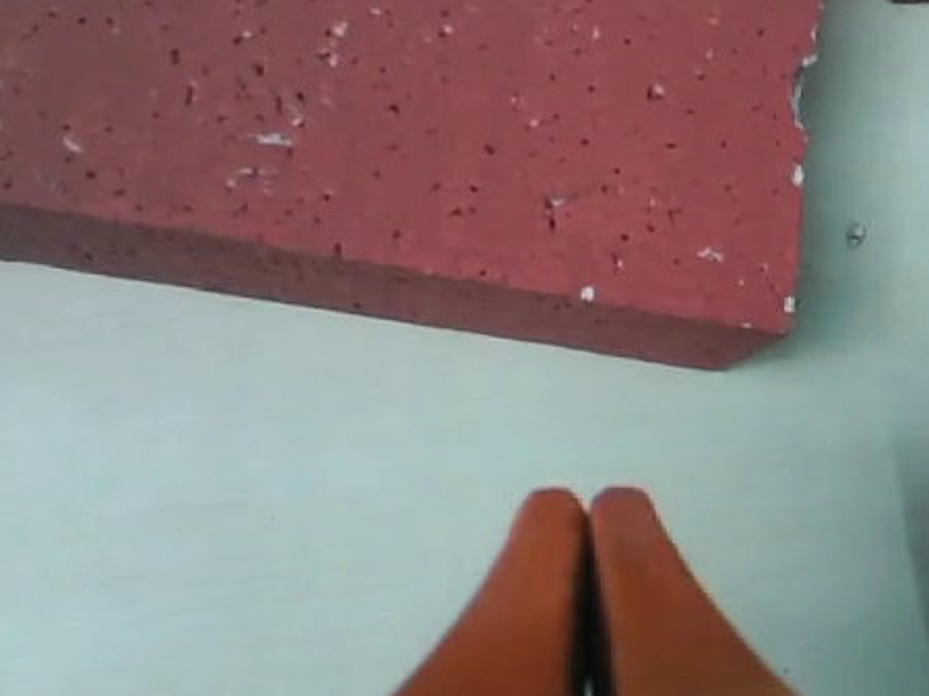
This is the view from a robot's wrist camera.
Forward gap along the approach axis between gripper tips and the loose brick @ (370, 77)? 10.0 cm along the approach axis.
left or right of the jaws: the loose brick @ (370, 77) Left, judging by the image.
